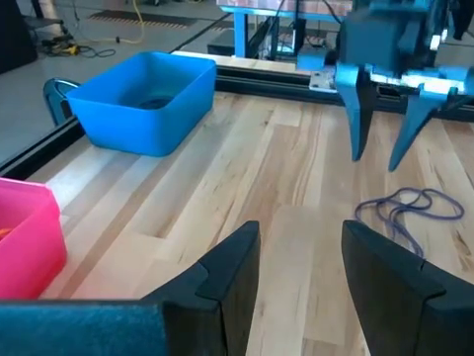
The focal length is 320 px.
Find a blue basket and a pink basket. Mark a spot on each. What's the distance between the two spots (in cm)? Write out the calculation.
Blue basket: pixel (160, 84), depth: about 52.4 cm
Pink basket: pixel (2, 203), depth: about 25.5 cm
Offset in the image plane: about 17.9 cm
Depth offset = 52.4 - 25.5 = 26.9 cm
Distance = sqrt(offset in the image plane^2 + depth offset^2) = sqrt(17.9^2 + 26.9^2) = 32.3 cm
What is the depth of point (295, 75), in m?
0.583
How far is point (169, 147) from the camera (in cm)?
39.3
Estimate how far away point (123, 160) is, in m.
0.384
